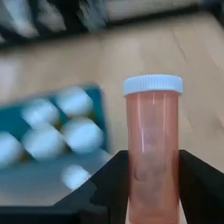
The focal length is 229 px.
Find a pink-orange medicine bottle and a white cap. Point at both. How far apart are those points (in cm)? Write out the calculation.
Pink-orange medicine bottle: at (152, 157), depth ≈ 9.6 cm
White cap: at (153, 85), depth ≈ 9.1 cm
Difference in the image plane ≈ 3.0 cm
Depth difference = 9.6 - 9.1 = 0.5 cm
Total distance = √(difference in the image plane² + depth difference²) = √(3.0² + 0.5²) = 3.0 cm
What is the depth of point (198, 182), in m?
0.076
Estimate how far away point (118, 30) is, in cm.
59.2
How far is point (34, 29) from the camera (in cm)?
60.5
